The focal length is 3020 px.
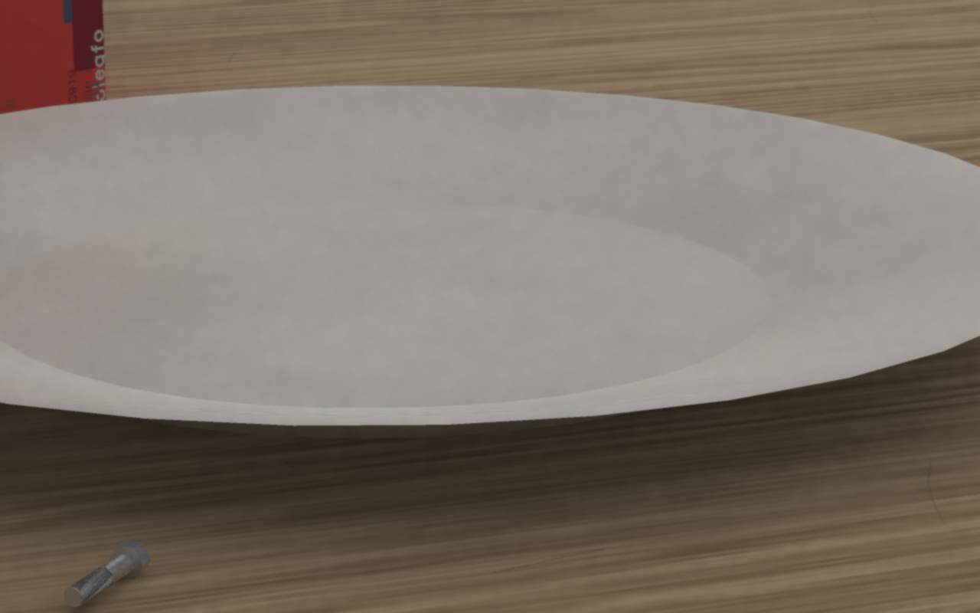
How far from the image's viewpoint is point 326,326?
53.5 centimetres

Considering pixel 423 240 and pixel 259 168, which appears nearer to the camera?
pixel 423 240

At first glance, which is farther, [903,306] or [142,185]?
[142,185]

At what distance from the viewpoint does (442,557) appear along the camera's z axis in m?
0.432

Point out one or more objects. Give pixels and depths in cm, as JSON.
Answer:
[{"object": "plate", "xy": [462, 257], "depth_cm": 58.1}]

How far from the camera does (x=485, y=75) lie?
780mm

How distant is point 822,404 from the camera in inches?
19.84

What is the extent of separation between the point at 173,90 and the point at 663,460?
0.314 m

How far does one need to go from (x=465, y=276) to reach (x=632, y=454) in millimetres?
98

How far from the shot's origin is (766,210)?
0.598 m

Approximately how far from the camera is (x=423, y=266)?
575 mm

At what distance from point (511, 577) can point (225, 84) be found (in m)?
0.362

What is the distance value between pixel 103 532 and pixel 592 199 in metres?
0.202

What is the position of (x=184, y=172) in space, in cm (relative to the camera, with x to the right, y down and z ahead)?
(-6.4, -2.8, 62.9)

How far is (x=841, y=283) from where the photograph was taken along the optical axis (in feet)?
1.798

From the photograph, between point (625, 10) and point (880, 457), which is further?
point (625, 10)

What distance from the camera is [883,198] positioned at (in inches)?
23.19

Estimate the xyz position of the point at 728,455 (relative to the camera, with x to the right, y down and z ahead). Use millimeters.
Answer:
(38, 23, 477)
